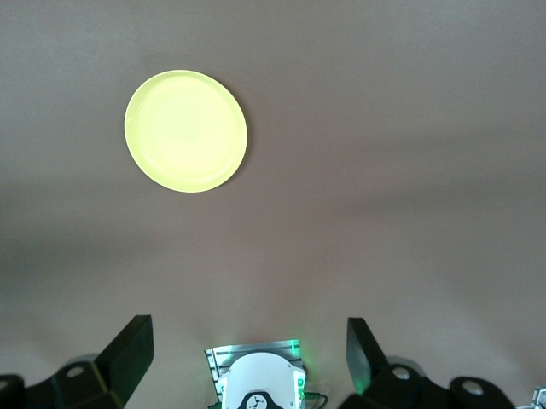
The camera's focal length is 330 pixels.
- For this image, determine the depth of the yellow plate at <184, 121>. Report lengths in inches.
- Roughly 19.8in
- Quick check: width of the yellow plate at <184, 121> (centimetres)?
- Roughly 18.4cm
